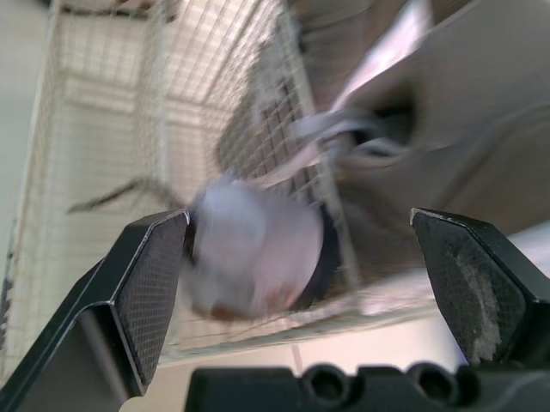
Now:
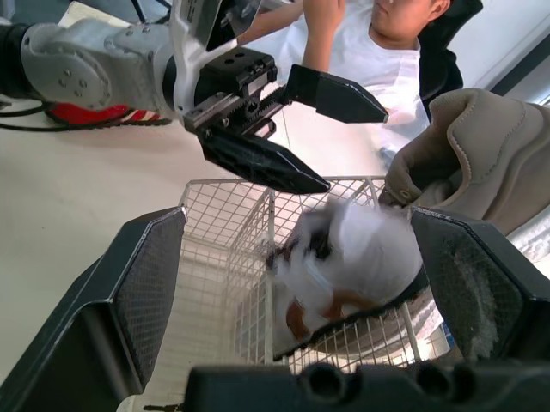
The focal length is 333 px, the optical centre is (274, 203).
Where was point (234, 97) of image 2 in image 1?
out of view
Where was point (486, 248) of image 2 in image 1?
on the gripper
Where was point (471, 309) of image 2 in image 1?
on the gripper
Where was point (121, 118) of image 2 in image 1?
out of view
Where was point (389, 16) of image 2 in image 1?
out of view
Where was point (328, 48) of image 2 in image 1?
out of view
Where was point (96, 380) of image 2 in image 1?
on the gripper
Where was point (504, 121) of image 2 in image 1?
out of view
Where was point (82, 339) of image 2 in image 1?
on the gripper
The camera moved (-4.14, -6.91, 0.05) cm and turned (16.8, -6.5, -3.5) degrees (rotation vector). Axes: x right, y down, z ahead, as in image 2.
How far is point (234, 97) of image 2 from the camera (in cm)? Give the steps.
In image 1: out of view, so can't triangulate
Estimated depth ~ 19.8 cm
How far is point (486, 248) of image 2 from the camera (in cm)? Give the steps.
In image 1: it moves with the camera, so can't triangulate
Estimated depth ~ 6.7 cm
